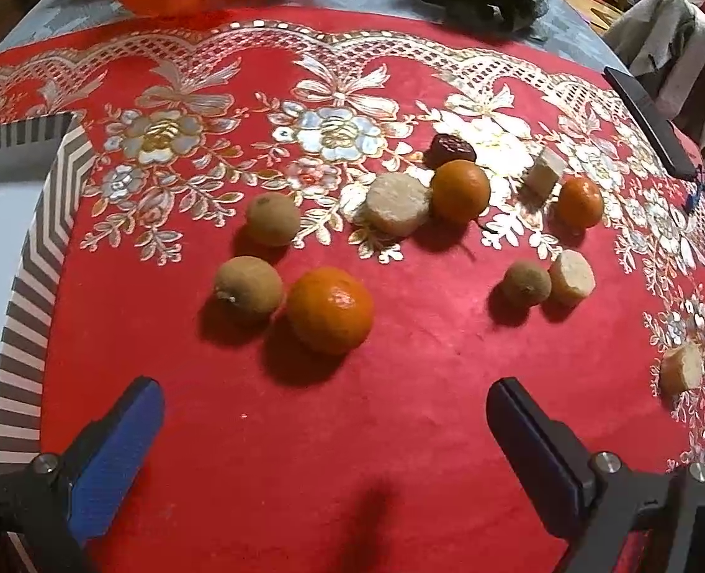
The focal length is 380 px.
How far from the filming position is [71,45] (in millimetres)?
222

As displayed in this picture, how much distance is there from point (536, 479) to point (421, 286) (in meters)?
0.115

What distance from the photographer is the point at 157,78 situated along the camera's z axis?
0.701 ft

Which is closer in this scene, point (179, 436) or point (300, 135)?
point (179, 436)

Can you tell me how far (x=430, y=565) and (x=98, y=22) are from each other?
0.493 meters

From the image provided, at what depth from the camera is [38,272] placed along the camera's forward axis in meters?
0.128

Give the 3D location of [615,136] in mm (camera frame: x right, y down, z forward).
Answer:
(256, -138, 282)

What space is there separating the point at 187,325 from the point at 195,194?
71 millimetres

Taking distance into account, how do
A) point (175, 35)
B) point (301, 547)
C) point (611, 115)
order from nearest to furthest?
point (301, 547)
point (175, 35)
point (611, 115)

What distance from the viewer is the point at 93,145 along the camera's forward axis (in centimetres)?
18.4

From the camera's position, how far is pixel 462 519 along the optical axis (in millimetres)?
143

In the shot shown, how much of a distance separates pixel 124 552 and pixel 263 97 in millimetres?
262

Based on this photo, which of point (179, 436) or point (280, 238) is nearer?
point (179, 436)

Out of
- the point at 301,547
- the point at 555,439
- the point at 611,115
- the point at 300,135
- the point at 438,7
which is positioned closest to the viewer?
the point at 555,439

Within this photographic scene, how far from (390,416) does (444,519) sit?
0.182 feet

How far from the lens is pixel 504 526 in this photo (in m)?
0.144

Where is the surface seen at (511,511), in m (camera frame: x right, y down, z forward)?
(0.076, 0.106, 0.147)

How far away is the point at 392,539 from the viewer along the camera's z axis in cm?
13.6

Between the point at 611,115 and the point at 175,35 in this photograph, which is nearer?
the point at 175,35

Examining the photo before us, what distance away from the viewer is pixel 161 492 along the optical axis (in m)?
0.127

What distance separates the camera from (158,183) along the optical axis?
0.596ft

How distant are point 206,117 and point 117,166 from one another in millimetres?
62

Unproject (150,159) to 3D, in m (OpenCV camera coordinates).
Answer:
(-0.115, -0.072, 0.187)
